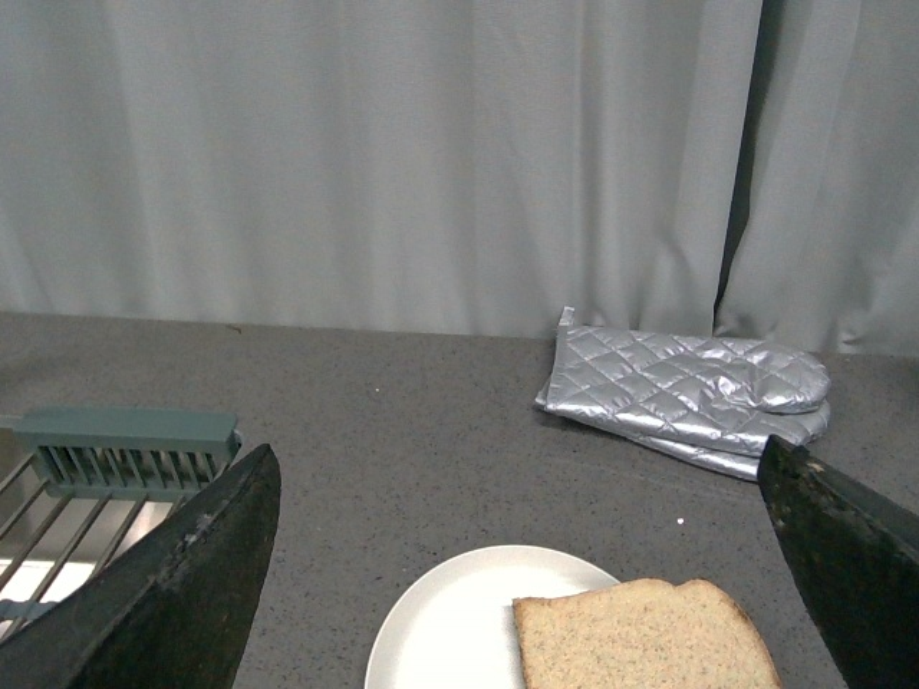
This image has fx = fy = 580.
**How deep is the bread relative to the fingertips, in the gripper's pointing direction? Don't use digits.**
One hundred thirty-two millimetres

**Which way and how far, horizontally and vertically, to line the fingers up with the bread? Don't use digits.**
Right by one hundred millimetres; down by two hundred forty-three millimetres

